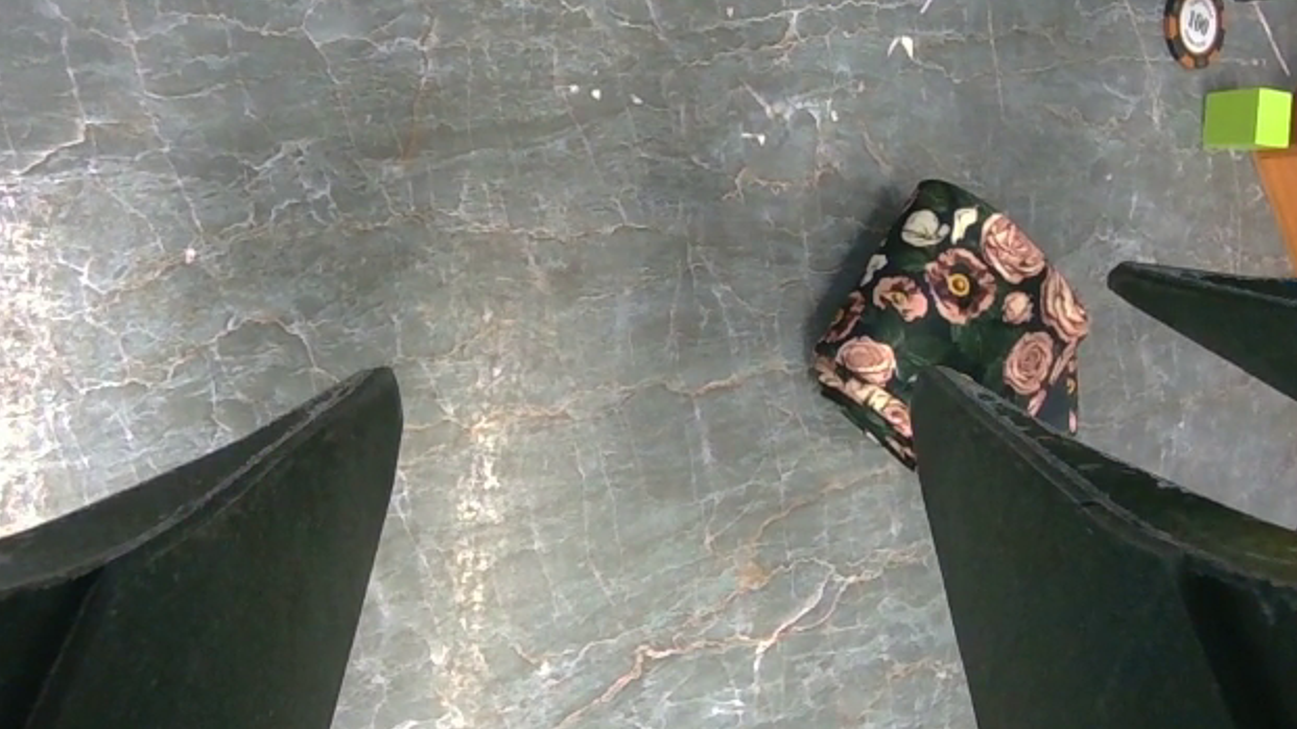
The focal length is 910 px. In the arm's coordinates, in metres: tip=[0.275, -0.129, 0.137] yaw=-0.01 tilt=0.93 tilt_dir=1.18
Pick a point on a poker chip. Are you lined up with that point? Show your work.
Poker chip: pixel (1195, 3)
Where the gripper would land if lowered straight down: (462, 322)
Gap right in the image ≈ 0.324 m
Gap up in the image ≈ 0.126 m
Image right, in the arm's axes = (cos(yaw), sin(yaw)) = (cos(-0.01), sin(-0.01)) = (1.000, -0.010)
Image up, in the arm's axes = (-sin(yaw), cos(yaw)) = (0.010, 1.000)
Move = gap right × image right + gap up × image up = 0.324 × (1.000, -0.010) + 0.126 × (0.010, 1.000) = (0.325, 0.123) m
Target = tip + move = (0.275, -0.129) + (0.325, 0.123) = (0.600, -0.006) m
Length of the move = √(0.325² + 0.123²) = 0.347 m
Lined up (within 0.02 m)? 0.347 ≥ 0.02, so no
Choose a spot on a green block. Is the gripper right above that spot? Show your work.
Green block: pixel (1245, 111)
Where the gripper would land if lowered straight down: (462, 322)
Gap right in the image ≈ 0.340 m
Gap up in the image ≈ 0.078 m
Image right, in the arm's axes = (cos(yaw), sin(yaw)) = (cos(-0.01), sin(-0.01)) = (1.000, -0.010)
Image up, in the arm's axes = (-sin(yaw), cos(yaw)) = (0.010, 1.000)
Move = gap right × image right + gap up × image up = 0.340 × (1.000, -0.010) + 0.078 × (0.010, 1.000) = (0.341, 0.075) m
Target = tip + move = (0.275, -0.129) + (0.341, 0.075) = (0.616, -0.054) m
Length of the move = √(0.341² + 0.075²) = 0.349 m
Lined up (within 0.02 m)? 0.349 ≥ 0.02, so no
